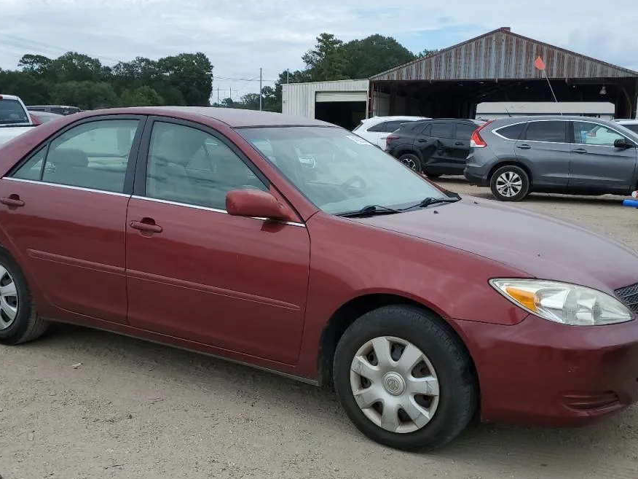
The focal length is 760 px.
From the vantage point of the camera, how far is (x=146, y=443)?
11.9 feet

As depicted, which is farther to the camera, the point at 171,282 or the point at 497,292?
the point at 171,282

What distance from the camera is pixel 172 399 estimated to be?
13.7 ft

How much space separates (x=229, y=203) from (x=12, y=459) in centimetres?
158

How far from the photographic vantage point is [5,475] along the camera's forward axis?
3.28 m

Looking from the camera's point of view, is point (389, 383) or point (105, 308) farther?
point (105, 308)

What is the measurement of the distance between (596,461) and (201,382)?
2186 millimetres

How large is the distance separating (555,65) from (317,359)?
33711 mm

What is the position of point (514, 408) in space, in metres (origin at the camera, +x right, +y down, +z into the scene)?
(0.85, 0.74, 3.32)

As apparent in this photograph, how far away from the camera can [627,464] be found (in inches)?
140

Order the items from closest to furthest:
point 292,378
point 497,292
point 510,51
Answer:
1. point 497,292
2. point 292,378
3. point 510,51

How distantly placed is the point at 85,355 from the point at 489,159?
11263 mm

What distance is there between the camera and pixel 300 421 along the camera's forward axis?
3957mm

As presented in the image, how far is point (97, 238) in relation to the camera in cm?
439

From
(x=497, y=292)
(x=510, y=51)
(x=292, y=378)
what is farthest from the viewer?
(x=510, y=51)

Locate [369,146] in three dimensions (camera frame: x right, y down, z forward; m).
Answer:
(0.33, -0.60, 5.02)

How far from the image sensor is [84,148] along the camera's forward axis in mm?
4672

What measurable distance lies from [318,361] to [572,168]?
11608 mm

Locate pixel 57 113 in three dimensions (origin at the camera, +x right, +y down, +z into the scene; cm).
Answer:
(-934, -449, 2718)

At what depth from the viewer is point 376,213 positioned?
3980mm

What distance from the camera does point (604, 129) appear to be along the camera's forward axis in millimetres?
14223

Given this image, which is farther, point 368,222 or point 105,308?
point 105,308

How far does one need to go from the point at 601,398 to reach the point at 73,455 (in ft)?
7.86
